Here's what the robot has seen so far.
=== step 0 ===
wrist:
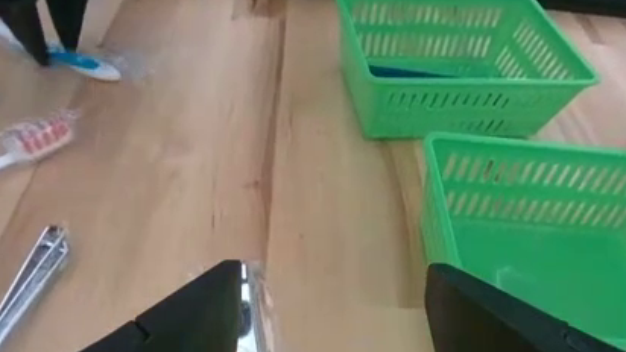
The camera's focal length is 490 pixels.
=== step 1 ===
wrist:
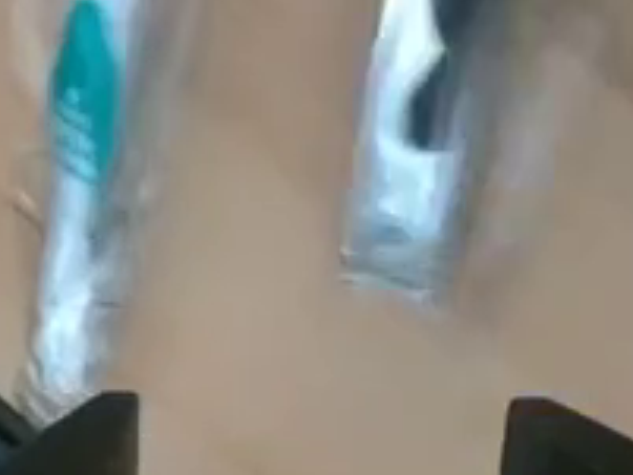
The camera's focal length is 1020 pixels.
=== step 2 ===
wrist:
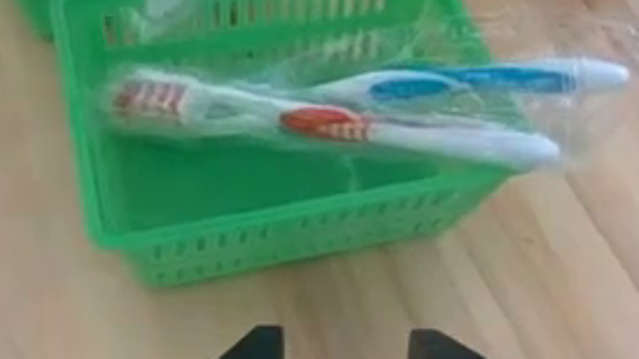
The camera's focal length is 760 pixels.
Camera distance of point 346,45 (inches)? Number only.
13.0
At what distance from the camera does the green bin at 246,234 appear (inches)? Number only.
9.6
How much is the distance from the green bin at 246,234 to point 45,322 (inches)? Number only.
3.3
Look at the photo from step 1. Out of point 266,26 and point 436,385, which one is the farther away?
point 436,385
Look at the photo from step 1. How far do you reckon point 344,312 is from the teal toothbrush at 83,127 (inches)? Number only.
2.1
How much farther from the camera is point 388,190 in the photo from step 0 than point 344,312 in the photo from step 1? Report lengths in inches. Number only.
4.9
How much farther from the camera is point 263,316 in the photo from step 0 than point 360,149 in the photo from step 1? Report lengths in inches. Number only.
3.2
